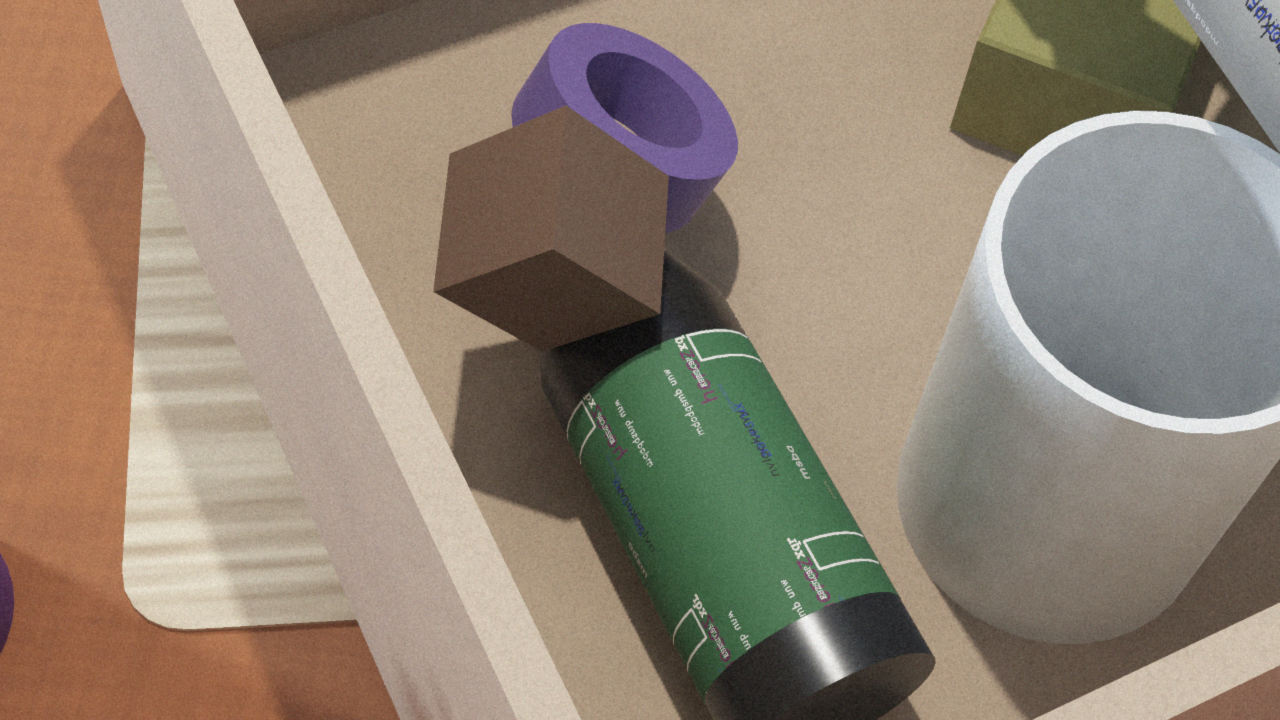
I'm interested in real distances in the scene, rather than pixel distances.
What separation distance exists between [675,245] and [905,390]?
70mm

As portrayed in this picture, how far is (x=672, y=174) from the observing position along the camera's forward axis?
44.6 cm

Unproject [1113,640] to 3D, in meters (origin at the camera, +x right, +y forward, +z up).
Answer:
(0.110, 0.450, -0.065)

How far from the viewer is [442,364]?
47.8 cm

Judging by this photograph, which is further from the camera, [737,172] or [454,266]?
[737,172]

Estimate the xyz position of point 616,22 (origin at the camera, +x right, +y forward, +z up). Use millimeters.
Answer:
(-7, 535, 93)

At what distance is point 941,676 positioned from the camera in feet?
1.455

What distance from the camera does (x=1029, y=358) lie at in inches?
14.43

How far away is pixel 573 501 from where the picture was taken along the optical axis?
46.1 cm

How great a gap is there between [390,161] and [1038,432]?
20.4cm

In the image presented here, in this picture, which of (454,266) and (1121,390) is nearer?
(454,266)

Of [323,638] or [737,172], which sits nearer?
[323,638]

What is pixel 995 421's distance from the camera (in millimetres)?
391

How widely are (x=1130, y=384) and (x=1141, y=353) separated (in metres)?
0.014

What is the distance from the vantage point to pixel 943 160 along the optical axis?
1.696 ft

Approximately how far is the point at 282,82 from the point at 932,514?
0.212m

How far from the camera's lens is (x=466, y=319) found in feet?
1.590
